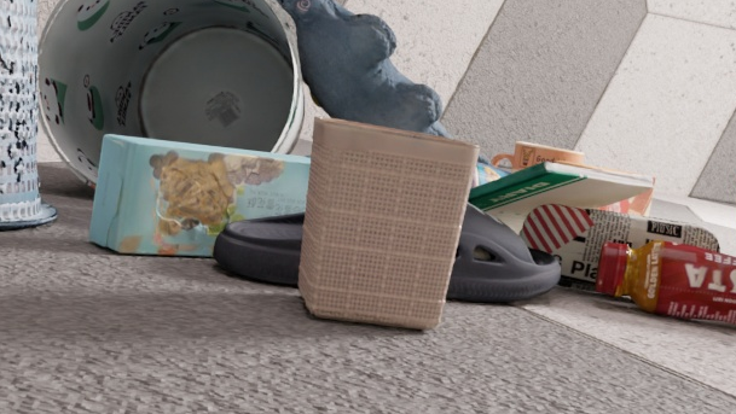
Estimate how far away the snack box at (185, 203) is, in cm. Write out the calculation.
Edge pixels: (94, 188), (303, 212)
Actual span ≈ 14.9 cm
Span in pixels = √((303 − 94)² + (212 − 188)²) = 210 px
Focal length ≈ 1110 px
Distance from the camera = focal length × actual span ÷ span in pixels = 1110 × 14.9 ÷ 210 = 78.8 cm
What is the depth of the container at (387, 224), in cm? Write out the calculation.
Edge pixels: (395, 128), (361, 323)
Actual span ≈ 11.7 cm
Span in pixels = √((395 − 361)² + (323 − 128)²) = 198 px
Distance from the camera = focal length × actual span ÷ span in pixels = 1110 × 11.7 ÷ 198 = 65.6 cm
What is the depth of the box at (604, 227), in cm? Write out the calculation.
Edge pixels: (520, 233), (718, 251)
Actual span ≈ 16.1 cm
Span in pixels = √((718 − 520)² + (251 − 233)²) = 199 px
Distance from the camera = focal length × actual span ÷ span in pixels = 1110 × 16.1 ÷ 199 = 89.8 cm
